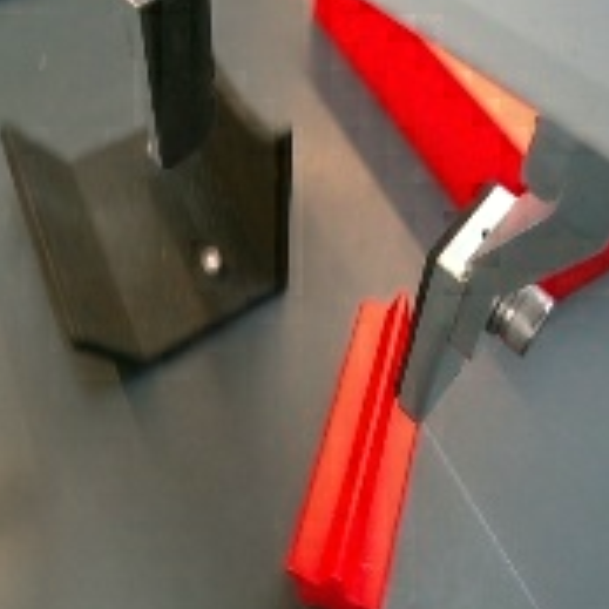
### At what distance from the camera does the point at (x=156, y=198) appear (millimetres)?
Approximately 299 mm

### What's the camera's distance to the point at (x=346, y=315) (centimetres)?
Approximately 27.7 cm

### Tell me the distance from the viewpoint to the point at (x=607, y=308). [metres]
Approximately 0.289 m

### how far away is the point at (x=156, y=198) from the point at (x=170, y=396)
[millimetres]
Approximately 92 mm

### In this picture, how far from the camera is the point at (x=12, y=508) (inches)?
Approximately 8.6 in

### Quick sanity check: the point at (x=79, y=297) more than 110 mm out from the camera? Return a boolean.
True

